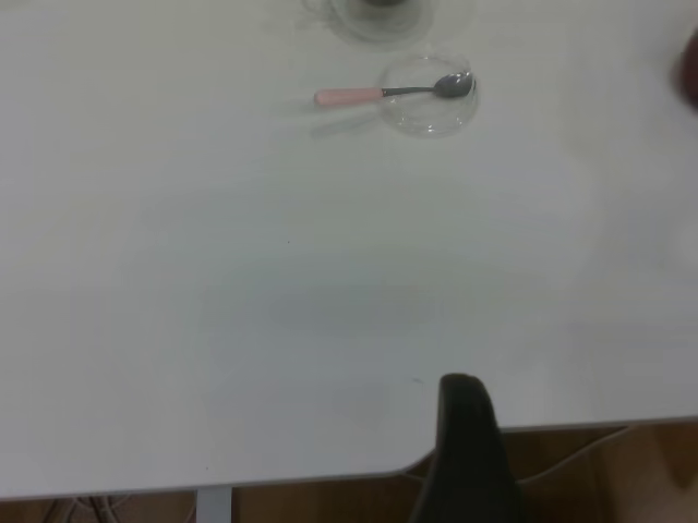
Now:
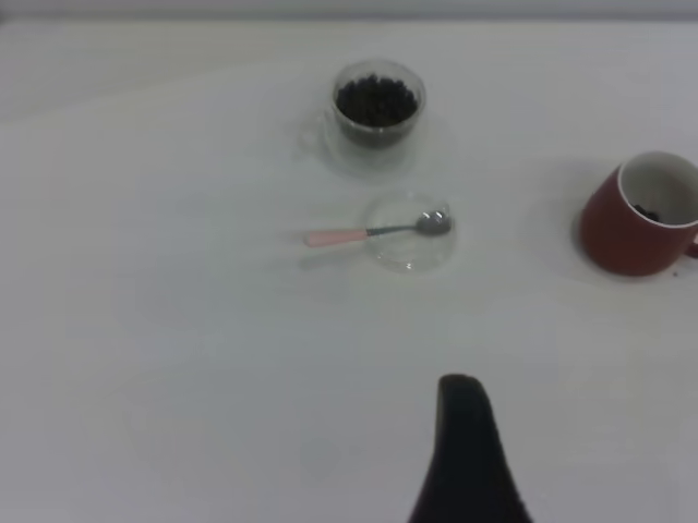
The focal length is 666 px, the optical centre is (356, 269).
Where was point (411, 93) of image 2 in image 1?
out of view
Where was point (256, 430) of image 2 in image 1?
[272, 296]
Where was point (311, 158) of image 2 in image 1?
[319, 25]
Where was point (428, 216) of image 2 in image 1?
[448, 77]
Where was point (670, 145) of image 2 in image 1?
out of view
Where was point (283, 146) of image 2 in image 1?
[288, 14]
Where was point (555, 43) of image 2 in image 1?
out of view
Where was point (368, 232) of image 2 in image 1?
[383, 92]
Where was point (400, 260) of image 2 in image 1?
[420, 124]
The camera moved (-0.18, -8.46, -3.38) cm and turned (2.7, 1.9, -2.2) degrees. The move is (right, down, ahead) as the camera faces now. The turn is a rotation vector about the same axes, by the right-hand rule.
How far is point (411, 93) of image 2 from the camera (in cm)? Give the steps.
In image 1: out of view, so can't triangulate
Depth by eye ≈ 60.0 cm
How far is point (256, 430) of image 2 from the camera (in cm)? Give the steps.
In image 1: (272, 296)
Lens distortion: small
Corrected for the turn = (272, 296) rotated by (-2.7, -1.9, 2.2) degrees = (248, 324)
Shift in y = 324 - 430 = -106 px
Pixels from centre = 324 - 269 = 55 px
Depth = (focal length * move down - pixels from centre * move ahead) / shift = (666 * (-8.46) - 55 * (-3.38)) / (-106) = (-5634.36 - (-185.9)) / (-106) = -5448.46 / (-106) = 51.4 cm
